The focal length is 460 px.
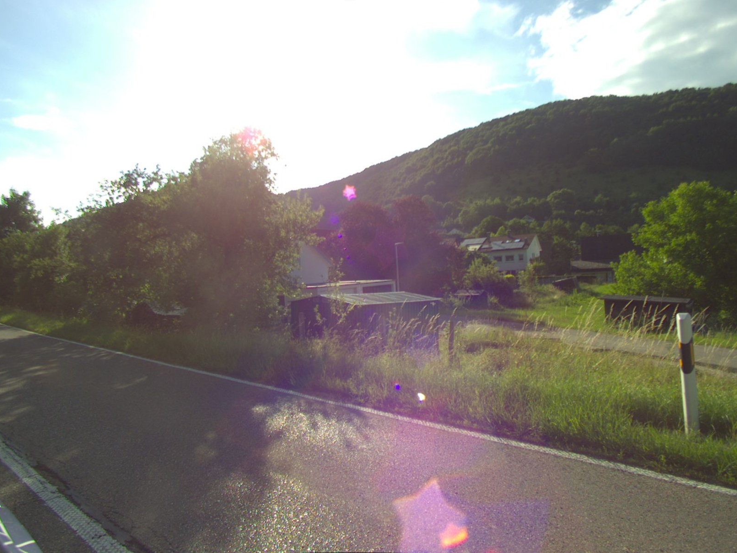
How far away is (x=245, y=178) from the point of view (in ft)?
37.0

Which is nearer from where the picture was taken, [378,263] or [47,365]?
[47,365]

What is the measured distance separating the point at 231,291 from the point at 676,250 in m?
27.6

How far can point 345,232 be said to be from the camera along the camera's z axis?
41.8m

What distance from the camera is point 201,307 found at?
11.6 meters

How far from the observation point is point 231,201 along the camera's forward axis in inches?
439

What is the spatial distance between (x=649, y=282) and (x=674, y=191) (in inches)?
241

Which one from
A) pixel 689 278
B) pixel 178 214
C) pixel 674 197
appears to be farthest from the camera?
pixel 674 197

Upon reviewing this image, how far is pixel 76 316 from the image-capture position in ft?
64.2

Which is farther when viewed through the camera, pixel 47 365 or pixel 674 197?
pixel 674 197

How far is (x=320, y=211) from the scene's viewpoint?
42.3ft

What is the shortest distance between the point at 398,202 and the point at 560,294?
22612 mm

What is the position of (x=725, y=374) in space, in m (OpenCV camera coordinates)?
(8.30, 2.23, 11.01)

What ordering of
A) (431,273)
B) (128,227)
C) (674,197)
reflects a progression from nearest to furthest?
(128,227)
(674,197)
(431,273)

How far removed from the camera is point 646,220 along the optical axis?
3209cm

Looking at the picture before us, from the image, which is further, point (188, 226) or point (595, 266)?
point (595, 266)

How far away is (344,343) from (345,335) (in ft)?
0.76

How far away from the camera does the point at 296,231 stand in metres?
11.7

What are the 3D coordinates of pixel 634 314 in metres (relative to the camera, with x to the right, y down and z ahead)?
(12.25, 1.69, 21.65)

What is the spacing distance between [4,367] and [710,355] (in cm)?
1717

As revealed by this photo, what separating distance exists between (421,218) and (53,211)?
28.1 m

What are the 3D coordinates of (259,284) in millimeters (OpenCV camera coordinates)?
(-2629, 191, 10911)

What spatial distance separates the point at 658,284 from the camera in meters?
30.3
